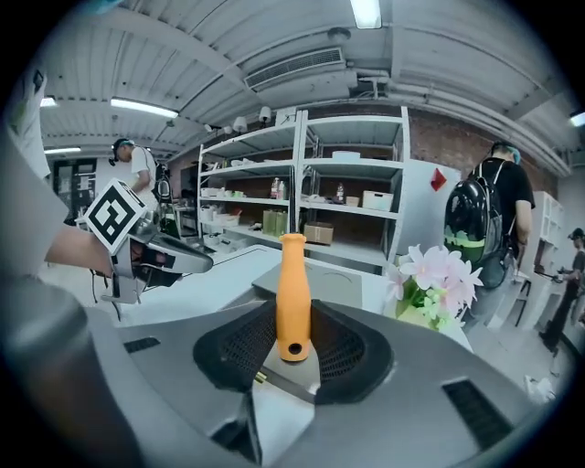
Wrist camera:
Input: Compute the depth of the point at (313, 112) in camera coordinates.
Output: about 168.9 cm
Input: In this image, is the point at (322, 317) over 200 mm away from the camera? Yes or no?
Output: no
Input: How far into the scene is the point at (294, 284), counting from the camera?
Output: about 10.6 cm
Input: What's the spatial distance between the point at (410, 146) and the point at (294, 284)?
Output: about 216.1 cm
